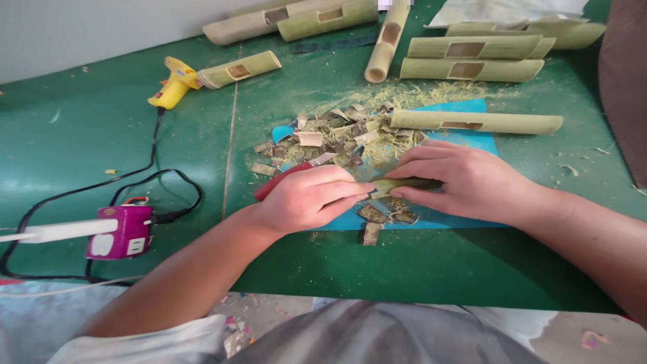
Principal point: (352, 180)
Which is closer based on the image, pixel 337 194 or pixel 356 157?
pixel 337 194

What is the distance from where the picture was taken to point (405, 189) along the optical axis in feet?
0.56

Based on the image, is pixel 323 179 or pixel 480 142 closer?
pixel 323 179

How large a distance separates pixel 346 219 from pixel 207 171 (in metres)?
0.25

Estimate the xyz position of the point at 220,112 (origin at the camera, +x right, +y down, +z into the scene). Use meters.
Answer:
(-0.231, -0.159, 0.289)

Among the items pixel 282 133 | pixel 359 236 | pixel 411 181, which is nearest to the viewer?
pixel 411 181

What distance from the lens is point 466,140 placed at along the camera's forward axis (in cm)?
20.6

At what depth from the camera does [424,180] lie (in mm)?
180

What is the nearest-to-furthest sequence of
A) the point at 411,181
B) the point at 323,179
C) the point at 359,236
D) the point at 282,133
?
the point at 323,179
the point at 411,181
the point at 359,236
the point at 282,133

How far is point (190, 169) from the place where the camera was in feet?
0.91

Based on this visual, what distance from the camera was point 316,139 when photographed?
233 mm

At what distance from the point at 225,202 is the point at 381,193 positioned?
0.24 metres

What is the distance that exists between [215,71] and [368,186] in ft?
1.16

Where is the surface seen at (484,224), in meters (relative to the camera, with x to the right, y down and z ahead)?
(0.147, 0.064, 0.182)

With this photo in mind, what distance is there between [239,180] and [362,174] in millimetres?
193

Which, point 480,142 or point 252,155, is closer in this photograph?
point 480,142

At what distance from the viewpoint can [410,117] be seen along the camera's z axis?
0.20m

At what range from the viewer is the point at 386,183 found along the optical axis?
18.8cm

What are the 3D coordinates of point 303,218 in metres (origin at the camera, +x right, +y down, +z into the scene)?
(-0.044, 0.045, 0.148)

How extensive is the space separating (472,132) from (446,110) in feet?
0.17

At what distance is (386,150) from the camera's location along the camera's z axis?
0.22 metres

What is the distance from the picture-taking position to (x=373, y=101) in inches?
9.47

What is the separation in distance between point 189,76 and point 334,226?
1.397ft
